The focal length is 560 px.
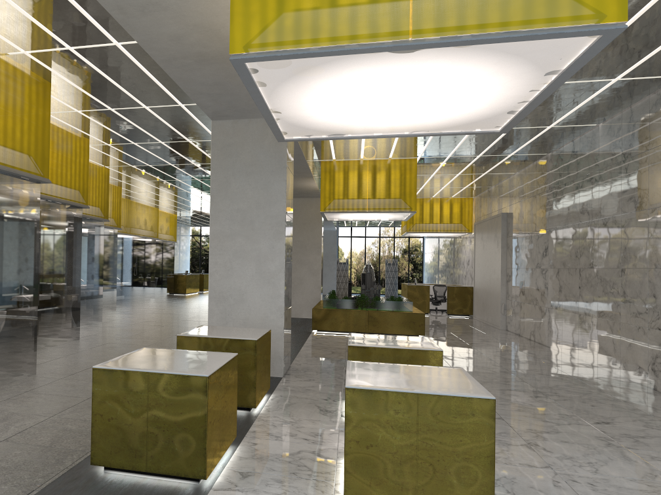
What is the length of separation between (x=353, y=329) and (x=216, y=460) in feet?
45.7

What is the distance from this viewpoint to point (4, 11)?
7.31 m

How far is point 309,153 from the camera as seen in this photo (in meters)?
17.6

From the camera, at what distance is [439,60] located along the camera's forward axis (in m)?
5.42

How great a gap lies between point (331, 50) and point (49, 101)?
783 centimetres

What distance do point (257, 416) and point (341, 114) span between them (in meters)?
4.53

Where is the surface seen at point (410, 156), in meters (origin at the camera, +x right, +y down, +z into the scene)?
(2.48, -2.91, 19.17)

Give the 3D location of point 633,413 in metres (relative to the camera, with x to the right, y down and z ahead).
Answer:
(4.77, 2.72, 10.51)

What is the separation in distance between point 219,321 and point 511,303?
14546 mm

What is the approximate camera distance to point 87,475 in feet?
18.0

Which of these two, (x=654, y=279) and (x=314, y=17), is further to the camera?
(x=654, y=279)

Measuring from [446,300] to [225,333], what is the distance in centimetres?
2239

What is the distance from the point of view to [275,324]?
11.6 meters

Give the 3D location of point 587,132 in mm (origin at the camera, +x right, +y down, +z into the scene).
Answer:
(6376, -2941, 16387)

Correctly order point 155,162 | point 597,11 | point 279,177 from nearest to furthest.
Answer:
point 597,11
point 279,177
point 155,162

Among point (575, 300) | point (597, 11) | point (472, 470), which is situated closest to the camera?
point (597, 11)

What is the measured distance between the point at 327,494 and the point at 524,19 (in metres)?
4.59

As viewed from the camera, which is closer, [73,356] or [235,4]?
[235,4]

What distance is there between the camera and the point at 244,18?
501 centimetres

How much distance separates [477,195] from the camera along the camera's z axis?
29.3 meters

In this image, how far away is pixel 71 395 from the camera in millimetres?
8669

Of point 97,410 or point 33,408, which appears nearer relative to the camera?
point 97,410

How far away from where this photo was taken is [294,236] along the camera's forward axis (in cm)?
2544
